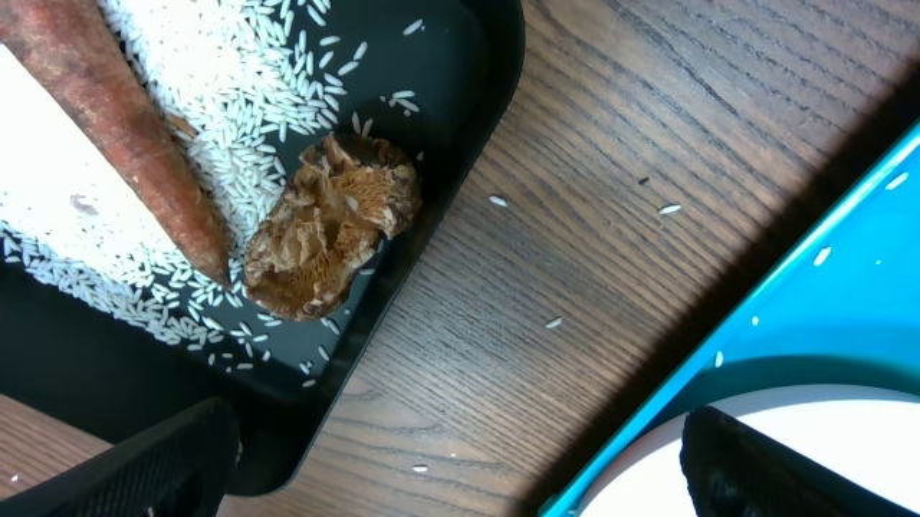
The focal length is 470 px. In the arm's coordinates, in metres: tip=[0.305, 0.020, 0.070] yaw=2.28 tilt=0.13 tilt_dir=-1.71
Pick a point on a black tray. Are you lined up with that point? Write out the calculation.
Black tray: pixel (88, 368)
Spot straight below the gripper: (478, 277)
Gap right in the picture ≈ -0.145 m
Gap up in the picture ≈ -0.035 m
Picture right, in the arm's axes = (cos(yaw), sin(yaw)) = (cos(2.28), sin(2.28)) = (-0.651, 0.759)
Picture up, in the arm's axes = (-sin(yaw), cos(yaw)) = (-0.759, -0.651)
Move = gap right × picture right + gap up × picture up = -0.145 × (-0.651, 0.759) + (-0.035) × (-0.759, -0.651) = (0.121, -0.087) m
Goal = tip + move = (0.305, 0.020) + (0.121, -0.087) = (0.426, -0.067) m
Length of the move = √(0.121² + (-0.087)²) = 0.149 m
Lined up (within 0.02 m)? 0.149 ≥ 0.02, so no
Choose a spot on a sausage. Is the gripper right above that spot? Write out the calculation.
Sausage: pixel (55, 35)
Spot straight below the gripper: (478, 277)
Gap right in the picture ≈ -0.116 m
Gap up in the picture ≈ 0.077 m
Picture right, in the arm's axes = (cos(yaw), sin(yaw)) = (cos(2.28), sin(2.28)) = (-0.651, 0.759)
Picture up, in the arm's axes = (-sin(yaw), cos(yaw)) = (-0.759, -0.651)
Move = gap right × picture right + gap up × picture up = -0.116 × (-0.651, 0.759) + 0.077 × (-0.759, -0.651) = (0.017, -0.138) m
Goal = tip + move = (0.305, 0.020) + (0.017, -0.138) = (0.322, -0.118) m
Length of the move = √(0.017² + (-0.138)²) = 0.139 m
Lined up (within 0.02 m)? 0.139 ≥ 0.02, so no
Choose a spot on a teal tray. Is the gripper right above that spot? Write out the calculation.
Teal tray: pixel (822, 328)
Spot straight below the gripper: (478, 277)
Gap right in the picture ≈ 0.119 m
Gap up in the picture ≈ -0.011 m
Picture right, in the arm's axes = (cos(yaw), sin(yaw)) = (cos(2.28), sin(2.28)) = (-0.651, 0.759)
Picture up, in the arm's axes = (-sin(yaw), cos(yaw)) = (-0.759, -0.651)
Move = gap right × picture right + gap up × picture up = 0.119 × (-0.651, 0.759) + (-0.011) × (-0.759, -0.651) = (-0.069, 0.097) m
Goal = tip + move = (0.305, 0.020) + (-0.069, 0.097) = (0.236, 0.117) m
Length of the move = √((-0.069)² + 0.097²) = 0.119 m
Lined up (within 0.02 m)? 0.119 ≥ 0.02, so no
